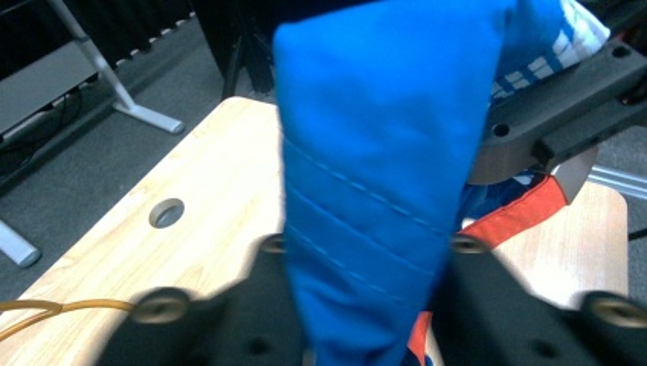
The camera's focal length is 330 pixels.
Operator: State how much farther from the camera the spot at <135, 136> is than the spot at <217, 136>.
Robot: approx. 3.4 feet
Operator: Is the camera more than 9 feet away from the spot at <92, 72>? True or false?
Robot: false
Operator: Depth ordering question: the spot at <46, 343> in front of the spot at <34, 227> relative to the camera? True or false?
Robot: true
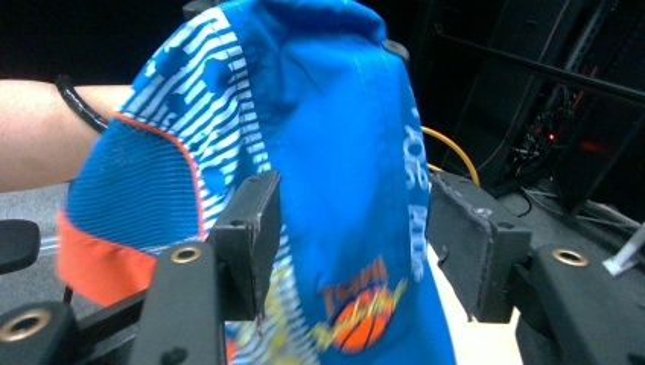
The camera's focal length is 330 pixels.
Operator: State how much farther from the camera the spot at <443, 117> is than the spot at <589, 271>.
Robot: approx. 5.0 feet
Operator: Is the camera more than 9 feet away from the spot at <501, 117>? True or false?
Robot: false
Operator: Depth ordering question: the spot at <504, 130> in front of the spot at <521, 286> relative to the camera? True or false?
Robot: false
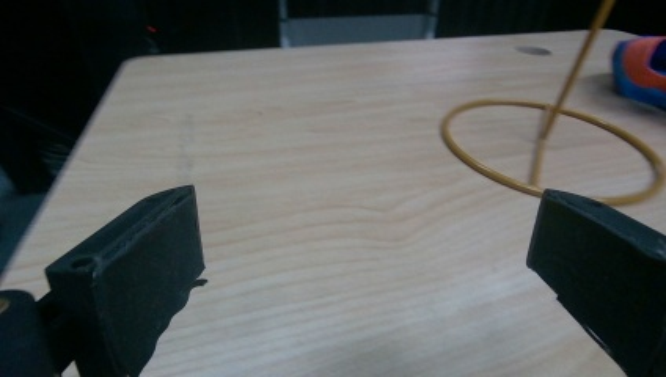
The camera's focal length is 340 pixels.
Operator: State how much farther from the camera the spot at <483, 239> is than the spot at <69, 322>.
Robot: approx. 0.4 feet
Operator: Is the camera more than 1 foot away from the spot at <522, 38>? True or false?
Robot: true
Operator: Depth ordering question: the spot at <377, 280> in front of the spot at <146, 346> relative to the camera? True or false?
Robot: false
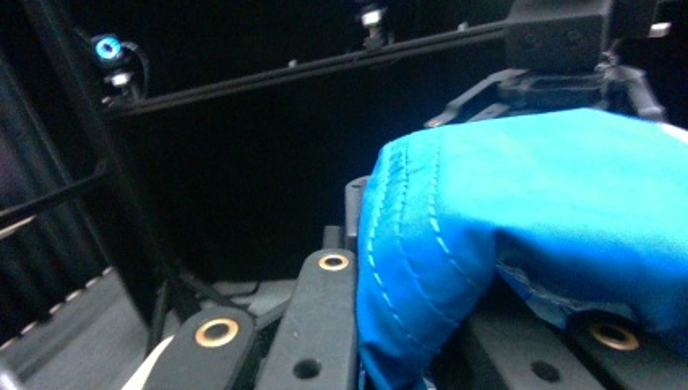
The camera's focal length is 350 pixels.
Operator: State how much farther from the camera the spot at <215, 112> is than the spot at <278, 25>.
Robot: approx. 0.6 feet
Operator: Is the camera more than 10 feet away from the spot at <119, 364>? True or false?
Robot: false
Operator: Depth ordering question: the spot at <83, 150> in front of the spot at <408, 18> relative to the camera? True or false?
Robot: false
